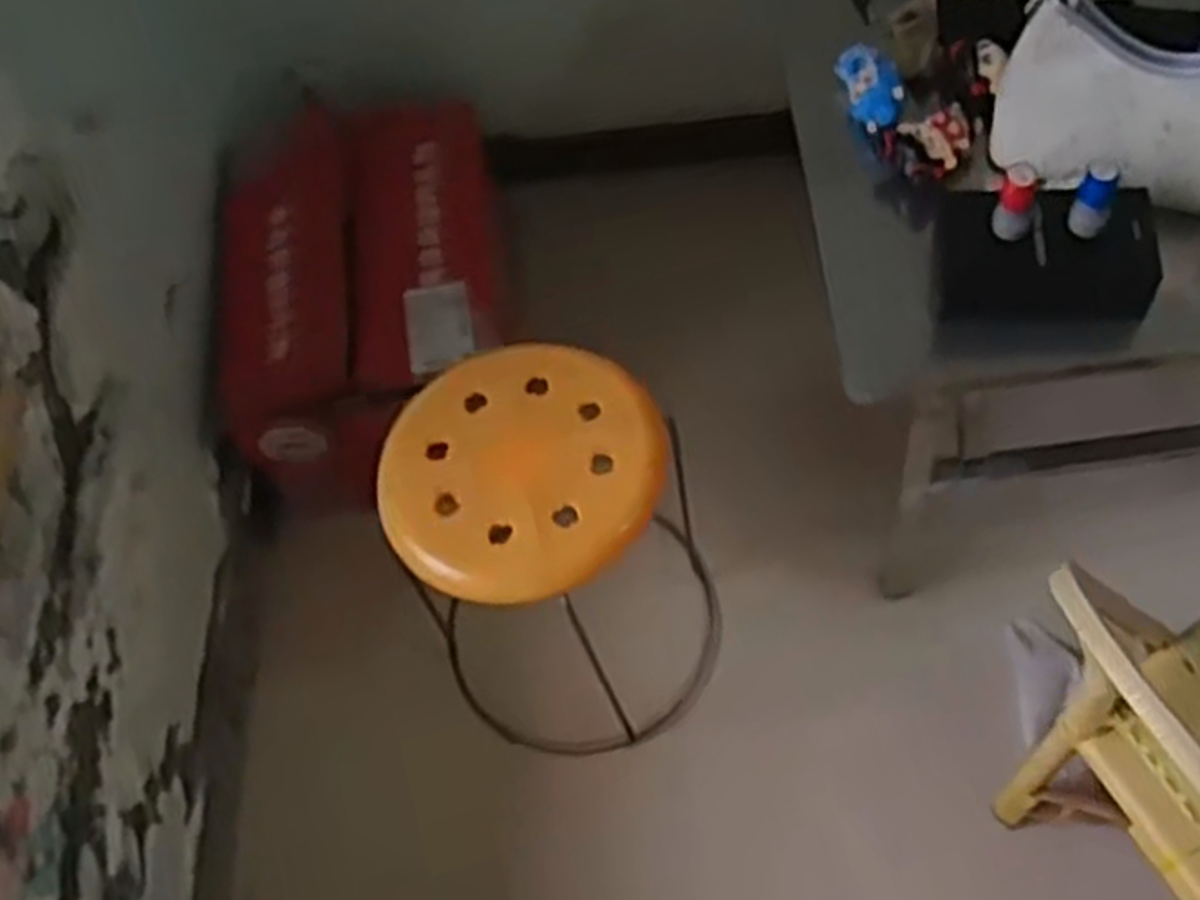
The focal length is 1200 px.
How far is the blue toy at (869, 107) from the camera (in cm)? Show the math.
Endpoints: (852, 45), (888, 155)
Real size: about 11.4 cm
Size in pixels = sqrt((888 - 852)^2 + (155 - 45)^2) = 116 px
Depth = focal length * real size / size in pixels = 1200 * 11.4 / 116 = 117.9 cm
